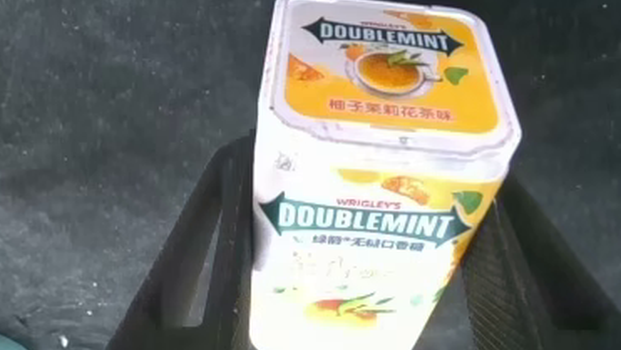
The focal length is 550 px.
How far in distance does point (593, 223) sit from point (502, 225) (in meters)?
0.065

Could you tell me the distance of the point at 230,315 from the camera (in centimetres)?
9.0

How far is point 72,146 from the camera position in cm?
14.2

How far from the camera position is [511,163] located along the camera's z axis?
0.136 meters

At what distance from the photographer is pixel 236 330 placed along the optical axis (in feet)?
0.296

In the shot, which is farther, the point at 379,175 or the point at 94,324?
the point at 94,324

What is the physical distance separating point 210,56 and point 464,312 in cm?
13.6

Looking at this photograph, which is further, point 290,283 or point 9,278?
point 9,278

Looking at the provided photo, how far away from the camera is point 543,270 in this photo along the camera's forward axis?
100 millimetres

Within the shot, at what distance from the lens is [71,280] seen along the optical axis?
198mm

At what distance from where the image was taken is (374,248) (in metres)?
0.111

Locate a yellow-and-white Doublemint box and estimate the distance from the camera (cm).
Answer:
(377, 210), 10.3 cm

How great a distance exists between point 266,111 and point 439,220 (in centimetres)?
3.9

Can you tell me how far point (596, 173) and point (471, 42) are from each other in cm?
5.7

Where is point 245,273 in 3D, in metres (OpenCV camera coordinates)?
(-0.013, 0.019, 0.106)

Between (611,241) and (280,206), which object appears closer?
(280,206)

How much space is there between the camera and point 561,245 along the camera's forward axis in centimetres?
10.2

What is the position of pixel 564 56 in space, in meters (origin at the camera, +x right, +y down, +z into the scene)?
(0.052, -0.024, 0.111)
